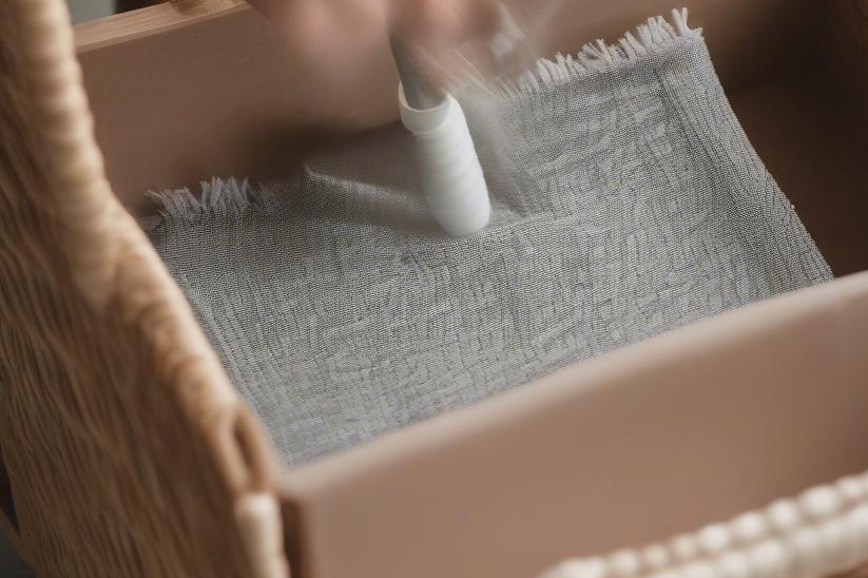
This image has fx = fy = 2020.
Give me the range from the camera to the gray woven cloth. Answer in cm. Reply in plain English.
The gray woven cloth appears at a camera distance of 100.4 cm.
